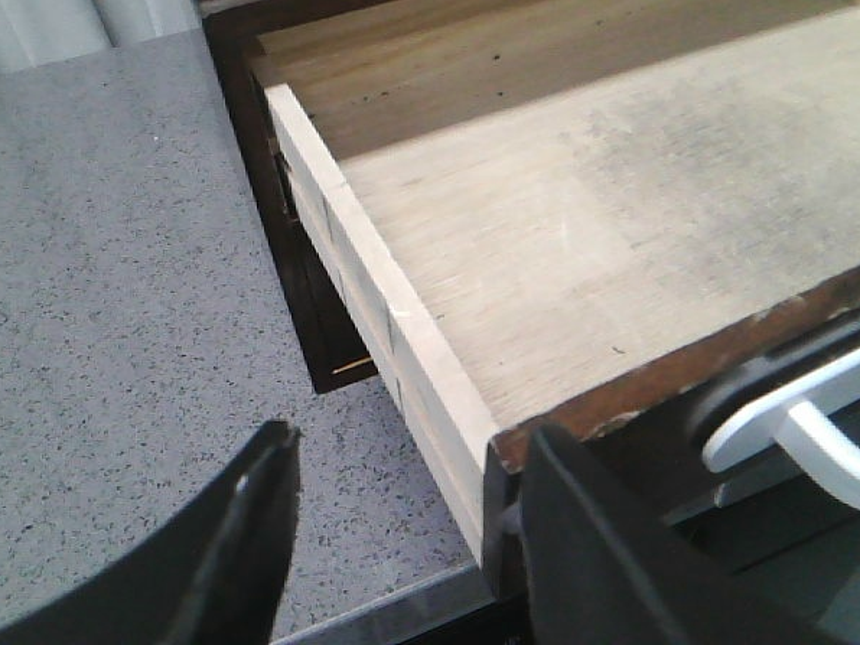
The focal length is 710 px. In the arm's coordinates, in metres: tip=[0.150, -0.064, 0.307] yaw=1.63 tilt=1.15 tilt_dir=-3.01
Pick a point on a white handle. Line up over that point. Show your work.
White handle: pixel (787, 417)
Spot straight below the gripper: below the image
Error right in the image ~ 0.084 m
Error up in the image ~ 0.038 m
Image right, in the arm's axes = (cos(yaw), sin(yaw)) = (cos(1.63), sin(1.63)) = (-0.059, 0.998)
Image up, in the arm's axes = (-sin(yaw), cos(yaw)) = (-0.998, -0.059)
Move = error right * image right + error up * image up = 0.084 * (-0.059, 0.998) + 0.038 * (-0.998, -0.059) = (-0.043, 0.082) m
Goal = tip + move = (0.150, -0.064) + (-0.043, 0.082) = (0.107, 0.018) m
Length of the move = sqrt((-0.043)**2 + 0.082**2) = 0.093 m
Lined up already (within 0.02 m)? 0.093 >= 0.02, so no
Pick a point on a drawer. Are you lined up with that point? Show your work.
Drawer: pixel (580, 172)
Spot straight below the gripper: below the image
Error right in the image ~ 0.062 m
Error up in the image ~ 0.185 m
Image right, in the arm's axes = (cos(yaw), sin(yaw)) = (cos(1.63), sin(1.63)) = (-0.059, 0.998)
Image up, in the arm's axes = (-sin(yaw), cos(yaw)) = (-0.998, -0.059)
Move = error right * image right + error up * image up = 0.062 * (-0.059, 0.998) + 0.185 * (-0.998, -0.059) = (-0.188, 0.051) m
Goal = tip + move = (0.150, -0.064) + (-0.188, 0.051) = (-0.038, -0.013) m
Length of the move = sqrt((-0.188)**2 + 0.051**2) = 0.195 m
Lined up (within 0.02 m)? 0.195 >= 0.02, so no
